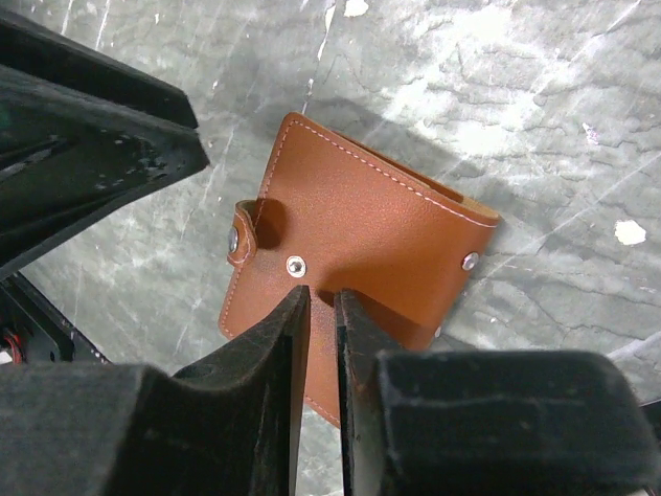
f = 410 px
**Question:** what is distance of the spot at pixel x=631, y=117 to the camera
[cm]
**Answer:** about 10.7 centimetres

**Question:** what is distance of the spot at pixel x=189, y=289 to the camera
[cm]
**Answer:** about 22.4 centimetres

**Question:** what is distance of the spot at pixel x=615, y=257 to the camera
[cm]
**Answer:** about 11.6 centimetres

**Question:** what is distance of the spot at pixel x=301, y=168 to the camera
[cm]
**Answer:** about 14.3 centimetres

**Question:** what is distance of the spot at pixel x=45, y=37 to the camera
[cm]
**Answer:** about 11.3 centimetres

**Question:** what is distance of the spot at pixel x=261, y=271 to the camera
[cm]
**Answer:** about 16.4 centimetres

